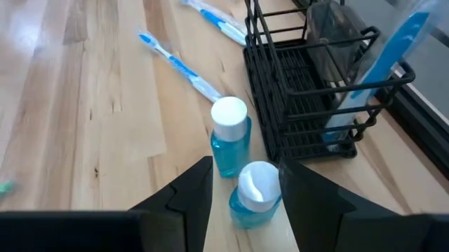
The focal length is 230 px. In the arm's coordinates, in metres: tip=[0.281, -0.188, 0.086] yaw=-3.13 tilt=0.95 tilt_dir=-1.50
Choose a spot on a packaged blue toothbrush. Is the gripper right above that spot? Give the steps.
Packaged blue toothbrush: pixel (382, 59)
Spot straight below the gripper: (246, 173)
Error right in the picture: about 0.078 m
Error up in the picture: about 0.055 m
Picture right, in the arm's axes = (cos(yaw), sin(yaw)) = (cos(-3.13), sin(-3.13)) = (-1.000, -0.012)
Picture up, in the arm's axes = (-sin(yaw), cos(yaw)) = (0.012, -1.000)
Move = error right * picture right + error up * picture up = 0.078 * (-1.000, -0.012) + 0.055 * (0.012, -1.000) = (-0.077, -0.056) m
New position = tip + move = (0.281, -0.188) + (-0.077, -0.056) = (0.204, -0.244) m
Length of the move = sqrt((-0.077)^2 + (-0.056)^2) = 0.095 m
Lined up (within 0.02 m)? 0.095 >= 0.02, so no
